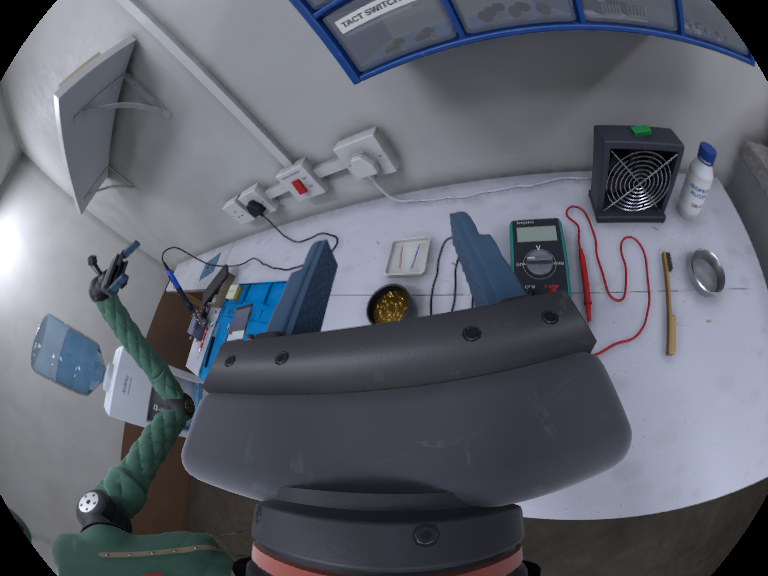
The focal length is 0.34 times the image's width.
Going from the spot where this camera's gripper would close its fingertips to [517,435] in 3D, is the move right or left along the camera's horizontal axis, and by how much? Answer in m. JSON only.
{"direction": "right", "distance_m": 0.020}

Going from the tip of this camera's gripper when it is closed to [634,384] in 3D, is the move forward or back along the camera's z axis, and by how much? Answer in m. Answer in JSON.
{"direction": "forward", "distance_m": 0.030}

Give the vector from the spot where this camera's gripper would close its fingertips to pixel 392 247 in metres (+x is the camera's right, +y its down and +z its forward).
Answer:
(0.011, -0.040, 0.286)

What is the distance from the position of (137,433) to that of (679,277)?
2772mm

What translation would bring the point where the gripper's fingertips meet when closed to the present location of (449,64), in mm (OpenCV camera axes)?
(84, -271, 104)

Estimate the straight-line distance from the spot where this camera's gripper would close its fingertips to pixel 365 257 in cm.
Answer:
32.5

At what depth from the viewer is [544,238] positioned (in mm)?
287

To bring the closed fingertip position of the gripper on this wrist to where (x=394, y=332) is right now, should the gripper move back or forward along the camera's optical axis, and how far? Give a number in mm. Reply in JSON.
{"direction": "back", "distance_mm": 85}

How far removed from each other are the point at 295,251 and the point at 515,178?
1.645ft

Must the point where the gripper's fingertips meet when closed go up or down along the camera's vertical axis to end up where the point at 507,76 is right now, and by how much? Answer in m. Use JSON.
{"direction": "up", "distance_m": 0.256}

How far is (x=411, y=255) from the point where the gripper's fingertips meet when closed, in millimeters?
271

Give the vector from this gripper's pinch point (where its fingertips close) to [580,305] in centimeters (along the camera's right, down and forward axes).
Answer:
(23.3, 4.9, 10.5)

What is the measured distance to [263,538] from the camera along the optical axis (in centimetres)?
2.7

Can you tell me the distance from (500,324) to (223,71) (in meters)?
0.545

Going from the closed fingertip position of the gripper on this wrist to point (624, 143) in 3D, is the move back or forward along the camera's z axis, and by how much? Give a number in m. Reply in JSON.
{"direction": "forward", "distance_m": 0.022}

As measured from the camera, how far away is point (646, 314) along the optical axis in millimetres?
198

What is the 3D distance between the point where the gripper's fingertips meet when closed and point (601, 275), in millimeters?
291

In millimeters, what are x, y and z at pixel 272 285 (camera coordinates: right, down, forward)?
(-264, -6, 584)

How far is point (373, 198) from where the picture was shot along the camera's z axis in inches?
21.65

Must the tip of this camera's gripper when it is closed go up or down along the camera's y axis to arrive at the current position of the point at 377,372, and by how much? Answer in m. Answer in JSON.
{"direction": "down", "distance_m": 0.047}
